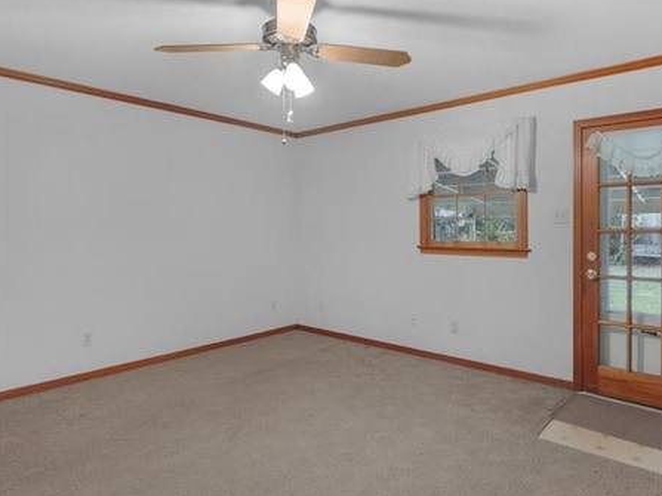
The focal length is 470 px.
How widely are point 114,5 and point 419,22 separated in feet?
5.11

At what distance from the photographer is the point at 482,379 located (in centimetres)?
370

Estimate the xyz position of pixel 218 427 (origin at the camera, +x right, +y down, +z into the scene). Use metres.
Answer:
(-0.68, 1.09, 2.95)

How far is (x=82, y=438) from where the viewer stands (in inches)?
112

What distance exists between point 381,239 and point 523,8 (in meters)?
2.70

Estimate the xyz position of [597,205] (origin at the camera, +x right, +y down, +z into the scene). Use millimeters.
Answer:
(1926, -312, 3276)

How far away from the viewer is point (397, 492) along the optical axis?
223cm

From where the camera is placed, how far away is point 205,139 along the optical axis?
458 cm

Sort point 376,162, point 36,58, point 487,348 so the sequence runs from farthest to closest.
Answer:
point 376,162 > point 487,348 > point 36,58

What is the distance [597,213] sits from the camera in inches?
129

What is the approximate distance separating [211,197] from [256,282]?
1051 millimetres

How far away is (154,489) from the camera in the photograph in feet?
7.57

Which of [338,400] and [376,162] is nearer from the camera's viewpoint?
[338,400]

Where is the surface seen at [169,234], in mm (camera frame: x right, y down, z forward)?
(-1472, -130, 4363)

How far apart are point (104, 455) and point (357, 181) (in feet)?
10.6

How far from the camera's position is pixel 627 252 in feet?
10.5

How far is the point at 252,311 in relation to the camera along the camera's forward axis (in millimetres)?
5080

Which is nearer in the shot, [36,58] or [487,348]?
[36,58]

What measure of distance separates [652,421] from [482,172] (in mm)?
2161

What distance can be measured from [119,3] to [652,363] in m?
3.88

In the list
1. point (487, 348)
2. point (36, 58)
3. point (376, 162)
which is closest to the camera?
point (36, 58)

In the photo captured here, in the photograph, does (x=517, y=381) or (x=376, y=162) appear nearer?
(x=517, y=381)

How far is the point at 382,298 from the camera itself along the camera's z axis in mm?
4702
